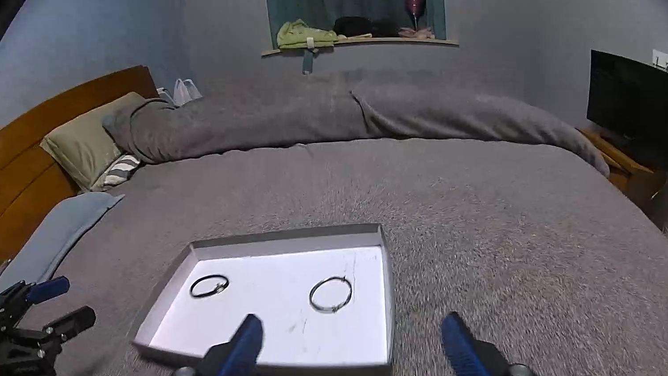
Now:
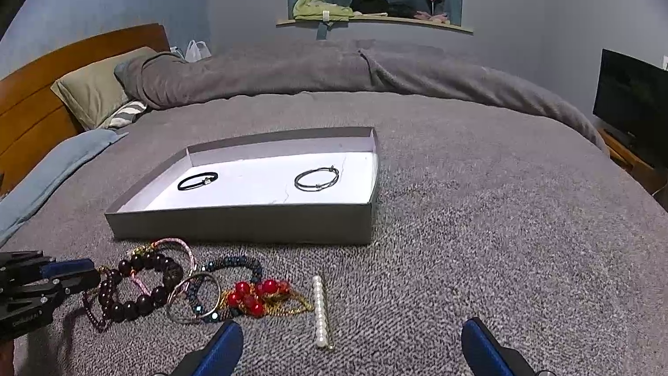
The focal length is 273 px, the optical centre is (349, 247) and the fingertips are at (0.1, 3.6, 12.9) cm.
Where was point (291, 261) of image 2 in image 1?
out of view
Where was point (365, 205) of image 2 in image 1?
[385, 365]
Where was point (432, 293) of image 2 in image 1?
out of view
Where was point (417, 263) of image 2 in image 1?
out of view
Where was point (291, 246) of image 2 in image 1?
out of view
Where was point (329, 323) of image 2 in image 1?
out of view
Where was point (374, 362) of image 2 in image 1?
out of view
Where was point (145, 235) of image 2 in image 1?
[175, 364]
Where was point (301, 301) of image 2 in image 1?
out of view
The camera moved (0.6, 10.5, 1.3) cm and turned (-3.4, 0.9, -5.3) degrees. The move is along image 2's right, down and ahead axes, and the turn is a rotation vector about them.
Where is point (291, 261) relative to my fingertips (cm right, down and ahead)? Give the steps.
Same point in image 1: out of view, so can't triangulate
Estimated depth ≈ 19.5 cm
Right of the camera = (x - centre x) × depth / focal length = (291 - 349) × 19.5 / 273 = -4.1 cm
Down from the camera = (y - centre y) × depth / focal length = (261 - 247) × 19.5 / 273 = 1.0 cm
From the fingertips = (right, down, depth) - fingertips = (-4.1, 1.0, 19.5) - (0.1, 3.6, 12.9) = (-4.2, -2.6, 6.6) cm
Is that point where the fingertips would close? no
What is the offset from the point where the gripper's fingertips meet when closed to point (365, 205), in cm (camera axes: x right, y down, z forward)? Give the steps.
Same point in image 1: (385, 365)
Lens distortion: small
Corrected for the turn = (385, 365) rotated by (3.4, -0.9, 5.3) degrees = (370, 349)
Shift in y = 349 - 205 = 144 px
Pixels from centre = 349 - 247 = 102 px
Depth = (focal length × move down - pixels from centre × move ahead) / shift = (273 × 10.5 - 102 × 1.3) / 144 = (2866.5 - 132.6) / 144 = 2733.9 / 144 = 19.0 cm
Right of the camera = (x - centre x) × depth / focal length = (365 - 349) × 19.0 / 273 = 1.1 cm
Down from the camera = (y - centre y) × depth / focal length = (205 - 247) × 19.0 / 273 = -2.9 cm
From the fingertips = (right, down, depth) - fingertips = (1.1, -2.9, 19.0) - (0.1, 3.6, 12.9) = (1.0, -6.5, 6.1) cm
Is that point where the fingertips would close? no
